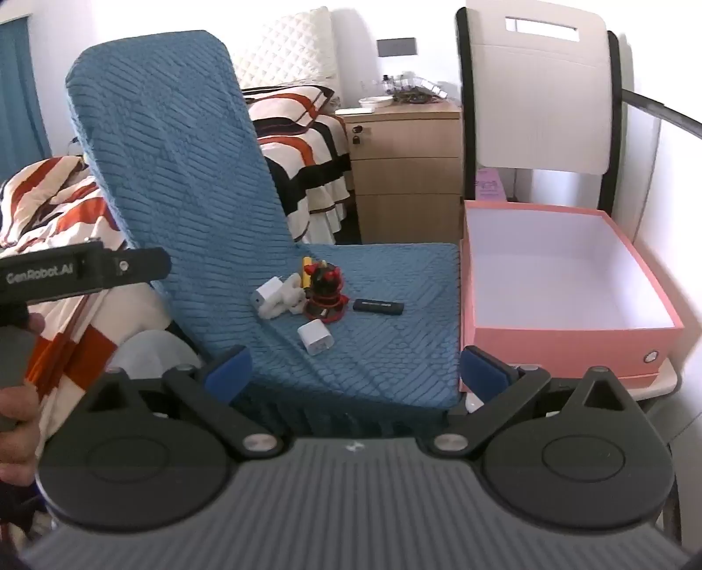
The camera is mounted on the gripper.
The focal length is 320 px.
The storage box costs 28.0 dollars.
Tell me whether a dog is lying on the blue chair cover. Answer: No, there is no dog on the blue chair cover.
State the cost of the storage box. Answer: The storage box costs 28.0 dollars.
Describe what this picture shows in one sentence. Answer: A gripper faces a chair with a quilted blue cover holding several small items, beside an open pink box on another chair, with a striped bed and a wooden cabinet behind them.
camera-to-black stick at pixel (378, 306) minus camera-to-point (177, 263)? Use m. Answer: 0.125
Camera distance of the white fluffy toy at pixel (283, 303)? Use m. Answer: 0.567
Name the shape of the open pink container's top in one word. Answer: Rectangular
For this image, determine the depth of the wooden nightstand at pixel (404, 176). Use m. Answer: 1.160
